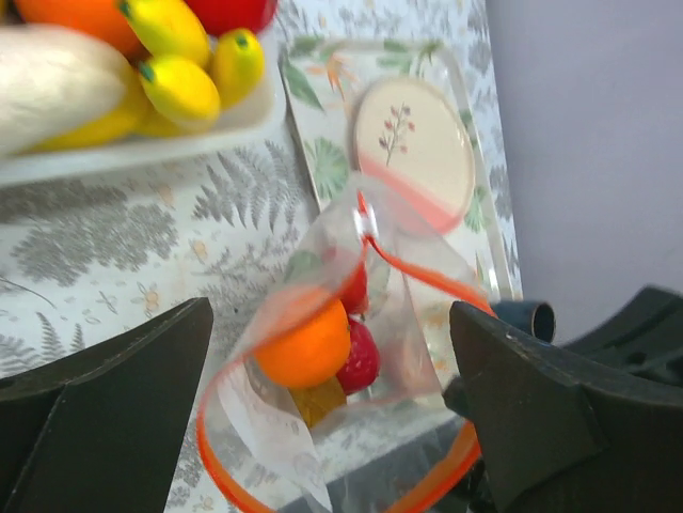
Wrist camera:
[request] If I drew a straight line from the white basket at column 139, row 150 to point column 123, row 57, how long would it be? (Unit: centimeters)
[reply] 5.4
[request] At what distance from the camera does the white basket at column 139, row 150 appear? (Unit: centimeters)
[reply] 26.4
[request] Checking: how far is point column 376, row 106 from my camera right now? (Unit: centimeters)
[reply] 50.6
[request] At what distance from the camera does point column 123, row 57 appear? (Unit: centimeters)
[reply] 23.9
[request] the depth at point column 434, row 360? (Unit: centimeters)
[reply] 51.1
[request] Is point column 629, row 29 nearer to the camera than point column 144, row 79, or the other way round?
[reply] point column 144, row 79
